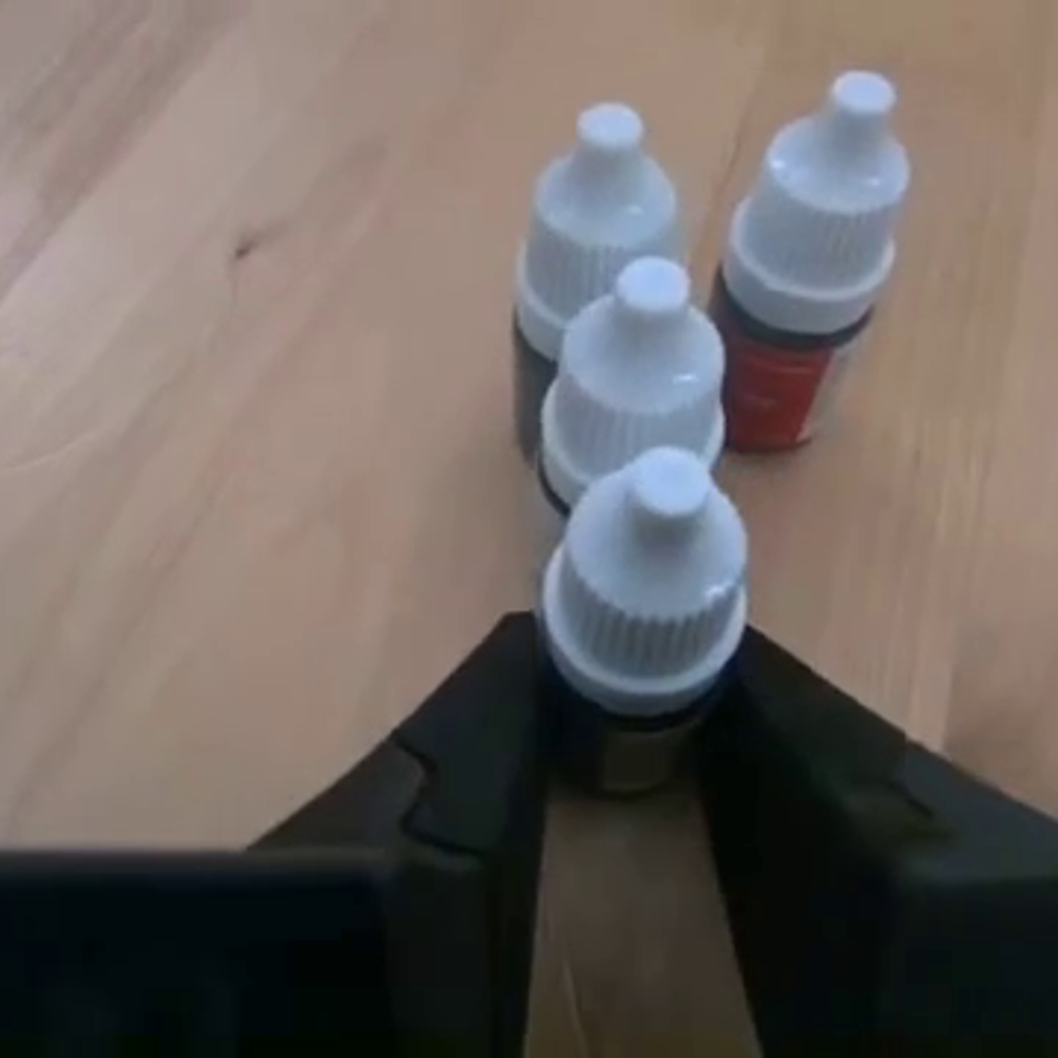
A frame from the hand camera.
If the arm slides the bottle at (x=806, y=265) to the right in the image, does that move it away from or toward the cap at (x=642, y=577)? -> Away from
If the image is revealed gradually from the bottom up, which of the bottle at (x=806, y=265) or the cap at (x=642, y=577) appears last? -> The bottle
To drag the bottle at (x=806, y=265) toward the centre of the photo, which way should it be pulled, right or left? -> Left
